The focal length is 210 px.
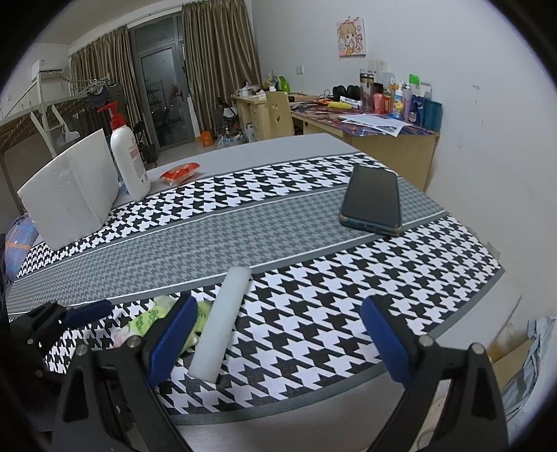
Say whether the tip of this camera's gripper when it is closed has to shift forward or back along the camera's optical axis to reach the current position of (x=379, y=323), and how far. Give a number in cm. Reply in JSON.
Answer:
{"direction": "back", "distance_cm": 4.2}

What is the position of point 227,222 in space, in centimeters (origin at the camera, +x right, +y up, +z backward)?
(-6.4, 1.8, -26.3)

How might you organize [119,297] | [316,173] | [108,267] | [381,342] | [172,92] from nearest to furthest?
[381,342] → [119,297] → [108,267] → [316,173] → [172,92]

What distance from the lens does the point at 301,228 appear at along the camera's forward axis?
9.57 inches

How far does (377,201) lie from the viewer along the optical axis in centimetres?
25.1

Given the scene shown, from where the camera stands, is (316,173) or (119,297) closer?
(119,297)

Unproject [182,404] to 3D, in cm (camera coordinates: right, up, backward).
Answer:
(-7.0, -12.2, -10.8)

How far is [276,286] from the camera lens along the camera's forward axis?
18.7 centimetres

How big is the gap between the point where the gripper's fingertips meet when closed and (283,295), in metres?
0.052

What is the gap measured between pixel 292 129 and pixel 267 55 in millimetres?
2488

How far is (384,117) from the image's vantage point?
0.770 m

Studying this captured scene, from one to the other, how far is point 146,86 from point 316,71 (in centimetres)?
303.1

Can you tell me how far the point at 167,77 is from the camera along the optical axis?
2502mm

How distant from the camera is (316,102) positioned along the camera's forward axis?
1.077m

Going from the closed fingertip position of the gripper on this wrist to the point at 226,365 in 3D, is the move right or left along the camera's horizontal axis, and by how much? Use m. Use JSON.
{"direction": "left", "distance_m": 0.040}

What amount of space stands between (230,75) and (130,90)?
175.5 centimetres

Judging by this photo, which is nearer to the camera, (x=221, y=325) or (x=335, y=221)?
(x=221, y=325)

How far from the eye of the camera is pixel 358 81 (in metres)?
1.058

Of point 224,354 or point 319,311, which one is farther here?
point 319,311

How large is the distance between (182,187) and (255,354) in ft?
1.029

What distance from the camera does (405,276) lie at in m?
0.179

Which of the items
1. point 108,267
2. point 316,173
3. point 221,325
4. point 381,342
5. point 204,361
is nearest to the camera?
point 381,342

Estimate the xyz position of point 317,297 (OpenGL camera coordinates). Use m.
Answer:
(0.033, -0.051, -0.175)

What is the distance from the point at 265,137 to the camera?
1.682 m

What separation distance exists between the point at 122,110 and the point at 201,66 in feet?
4.845

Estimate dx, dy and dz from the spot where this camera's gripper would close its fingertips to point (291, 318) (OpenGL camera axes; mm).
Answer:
(9, -29, -33)
